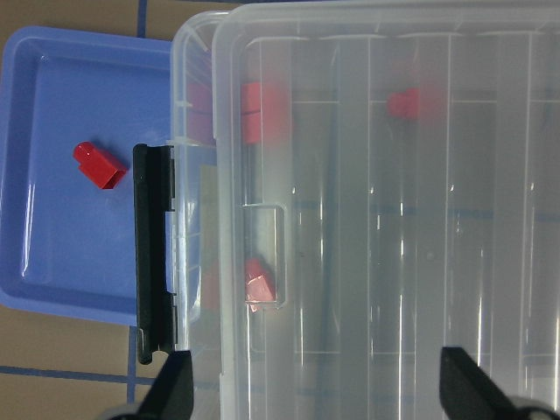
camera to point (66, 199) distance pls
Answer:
0.494 m
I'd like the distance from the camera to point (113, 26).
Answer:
0.476 m
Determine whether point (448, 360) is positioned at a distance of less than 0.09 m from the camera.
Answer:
no
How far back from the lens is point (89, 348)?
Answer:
0.508 m
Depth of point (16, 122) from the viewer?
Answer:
0.470 m
